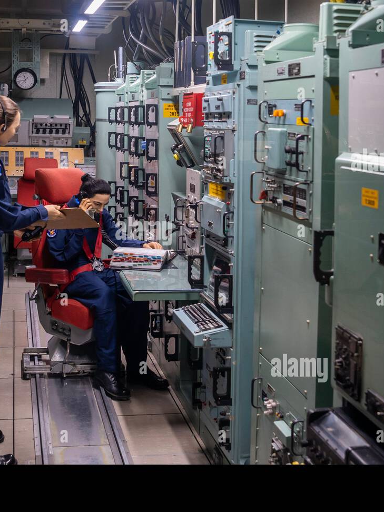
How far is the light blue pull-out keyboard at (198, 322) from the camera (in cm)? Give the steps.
Edge pixels: (181, 306), (223, 348)
Real span ~ 29.0 cm
Span in pixels = sqrt((223 - 181)**2 + (348 - 306)**2) = 59 px
Focal length ~ 750 px
Depth = focal length * real span / span in pixels = 750 * 29.0 / 59 = 368.6 cm
